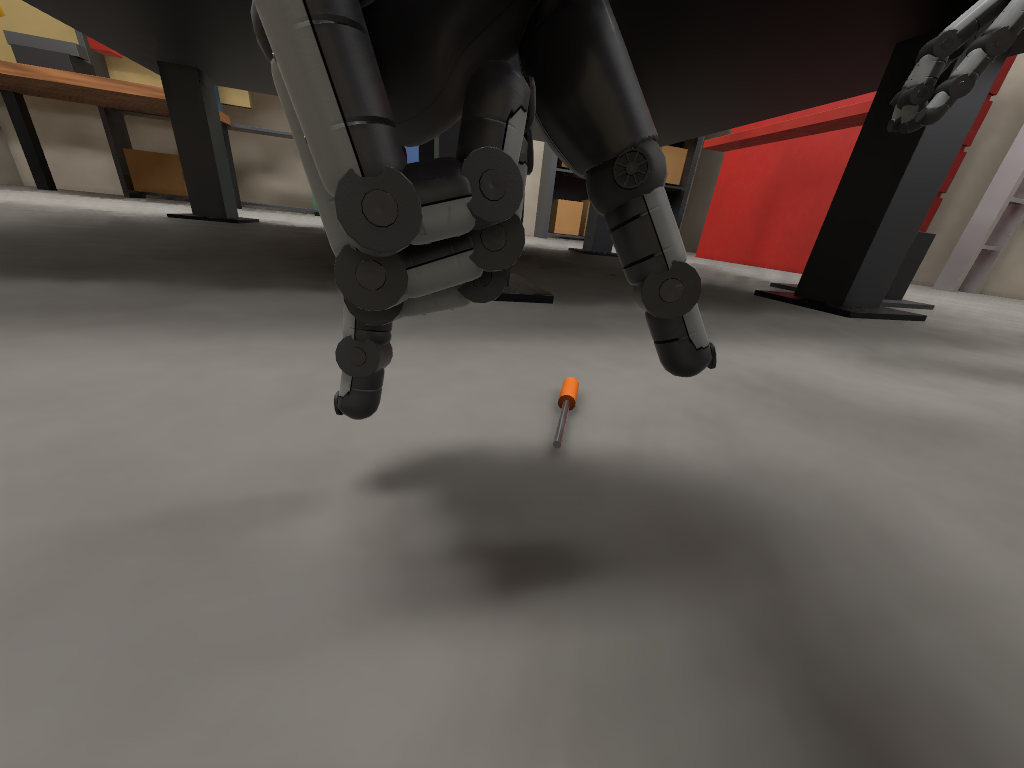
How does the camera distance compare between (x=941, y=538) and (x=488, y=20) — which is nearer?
(x=488, y=20)

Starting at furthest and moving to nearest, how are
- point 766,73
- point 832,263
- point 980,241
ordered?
point 980,241, point 766,73, point 832,263

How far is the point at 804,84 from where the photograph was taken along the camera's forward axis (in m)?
1.415

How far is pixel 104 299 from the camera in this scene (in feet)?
1.830

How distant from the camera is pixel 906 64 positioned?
3.495 ft

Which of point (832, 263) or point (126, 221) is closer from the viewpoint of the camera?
point (832, 263)

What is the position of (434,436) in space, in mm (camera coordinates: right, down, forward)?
(-65, 44, 302)

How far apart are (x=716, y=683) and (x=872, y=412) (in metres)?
0.469

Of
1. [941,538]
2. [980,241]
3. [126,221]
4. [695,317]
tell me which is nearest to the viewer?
[695,317]

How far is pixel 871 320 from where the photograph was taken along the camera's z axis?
3.726 ft

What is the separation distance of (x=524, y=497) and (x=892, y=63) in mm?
1765

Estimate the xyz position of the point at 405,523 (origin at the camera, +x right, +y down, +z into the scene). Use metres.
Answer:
(-0.063, 0.083, 0.215)

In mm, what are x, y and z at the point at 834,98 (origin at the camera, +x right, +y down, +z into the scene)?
(1343, -1189, 1511)

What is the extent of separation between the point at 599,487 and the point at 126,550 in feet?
0.883

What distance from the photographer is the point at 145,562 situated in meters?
0.177

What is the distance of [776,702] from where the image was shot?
14.9 cm

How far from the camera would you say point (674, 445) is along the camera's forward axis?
32.7cm

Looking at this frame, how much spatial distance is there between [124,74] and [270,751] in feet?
21.611

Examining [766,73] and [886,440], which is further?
[766,73]

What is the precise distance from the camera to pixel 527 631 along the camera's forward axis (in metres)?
0.165

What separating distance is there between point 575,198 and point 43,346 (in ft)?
20.508

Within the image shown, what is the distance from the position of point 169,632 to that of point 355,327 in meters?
0.153

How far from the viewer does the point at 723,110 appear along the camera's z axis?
1.779 metres
